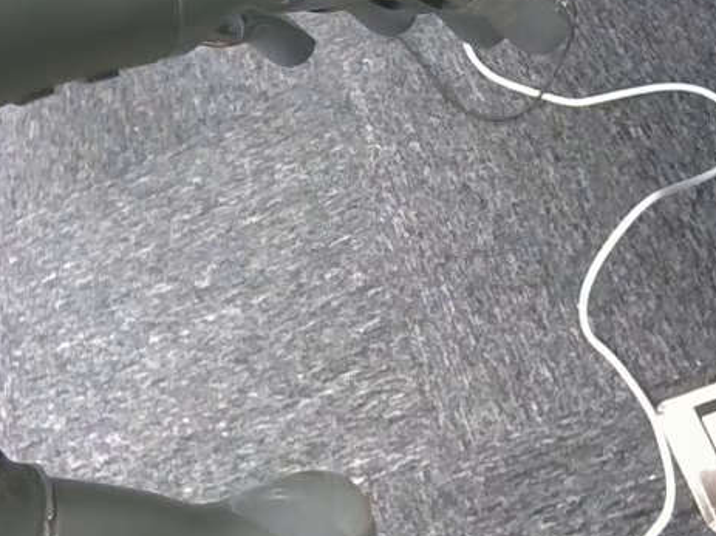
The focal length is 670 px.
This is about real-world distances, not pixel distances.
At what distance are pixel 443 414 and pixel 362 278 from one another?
0.542ft

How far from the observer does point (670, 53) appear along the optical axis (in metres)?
0.66

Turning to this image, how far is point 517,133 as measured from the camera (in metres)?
0.69

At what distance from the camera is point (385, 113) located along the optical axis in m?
0.76

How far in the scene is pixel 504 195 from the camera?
67.4cm

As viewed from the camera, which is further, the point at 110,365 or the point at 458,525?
the point at 110,365

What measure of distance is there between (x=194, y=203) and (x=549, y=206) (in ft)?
1.37

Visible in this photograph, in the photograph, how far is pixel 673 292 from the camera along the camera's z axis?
58.6 cm

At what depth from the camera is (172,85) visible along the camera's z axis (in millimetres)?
883

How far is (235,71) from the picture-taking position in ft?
2.80

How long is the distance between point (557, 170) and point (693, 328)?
20.1 centimetres

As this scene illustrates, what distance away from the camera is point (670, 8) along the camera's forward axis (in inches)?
26.60

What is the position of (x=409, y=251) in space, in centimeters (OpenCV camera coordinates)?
(5.4, -1.8, 69.2)

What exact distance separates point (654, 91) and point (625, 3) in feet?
0.38

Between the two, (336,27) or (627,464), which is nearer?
(627,464)

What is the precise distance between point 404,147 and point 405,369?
0.24 m

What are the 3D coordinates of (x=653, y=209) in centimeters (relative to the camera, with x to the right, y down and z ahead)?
(28.3, -5.6, 61.6)

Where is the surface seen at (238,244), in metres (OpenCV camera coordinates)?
(-0.133, -0.027, 0.770)

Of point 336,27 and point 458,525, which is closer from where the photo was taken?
point 458,525

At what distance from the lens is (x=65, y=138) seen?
3.018 ft

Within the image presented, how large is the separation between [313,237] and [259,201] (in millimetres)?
87
